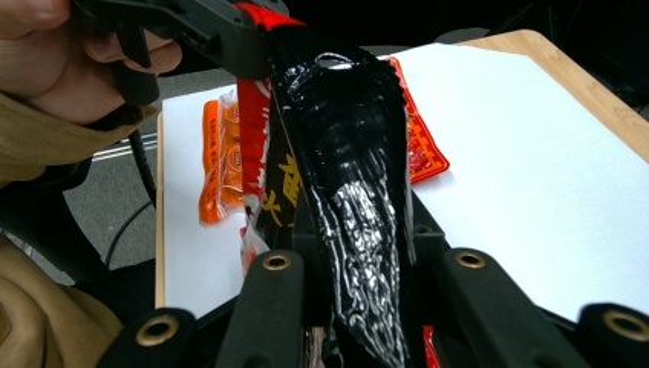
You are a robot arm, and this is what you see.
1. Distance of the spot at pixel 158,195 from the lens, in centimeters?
35.2cm
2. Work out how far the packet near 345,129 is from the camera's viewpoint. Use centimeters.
8.1cm
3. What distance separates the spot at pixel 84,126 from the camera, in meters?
0.234m
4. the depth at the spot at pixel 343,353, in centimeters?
6.5cm
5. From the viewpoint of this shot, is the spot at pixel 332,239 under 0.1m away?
yes
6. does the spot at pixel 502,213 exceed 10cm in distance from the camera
yes
